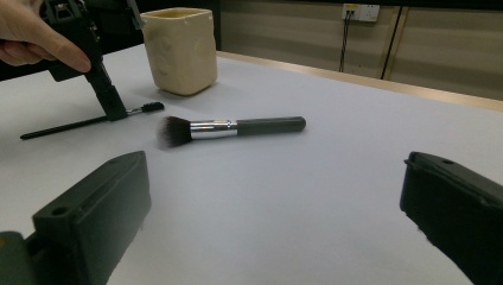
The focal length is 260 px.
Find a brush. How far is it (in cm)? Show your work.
Pixel: (180, 131)
Endpoints: (158, 131), (300, 131)
Apparent span = 300 − 158 = 142 px
True span ≈ 15.9 cm
Distance = focal length × true span / apparent span = 260 × 15.9 / 142 = 29.1 cm
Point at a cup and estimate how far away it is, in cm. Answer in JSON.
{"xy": [177, 30], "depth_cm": 32.6}
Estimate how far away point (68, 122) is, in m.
0.33
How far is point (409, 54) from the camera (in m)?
1.28
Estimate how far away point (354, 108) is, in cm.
34.3
